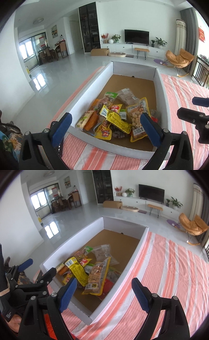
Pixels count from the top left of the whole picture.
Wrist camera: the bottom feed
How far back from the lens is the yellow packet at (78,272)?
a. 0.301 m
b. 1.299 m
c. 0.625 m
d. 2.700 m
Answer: a
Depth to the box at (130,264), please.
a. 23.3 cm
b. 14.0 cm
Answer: a
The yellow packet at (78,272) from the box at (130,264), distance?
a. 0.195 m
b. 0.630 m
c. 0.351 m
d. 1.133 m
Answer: a
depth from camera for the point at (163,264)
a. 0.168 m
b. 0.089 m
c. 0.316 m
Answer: c
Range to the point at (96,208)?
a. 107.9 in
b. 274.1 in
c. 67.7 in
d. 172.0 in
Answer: a
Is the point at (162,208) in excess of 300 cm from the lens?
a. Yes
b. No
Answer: b
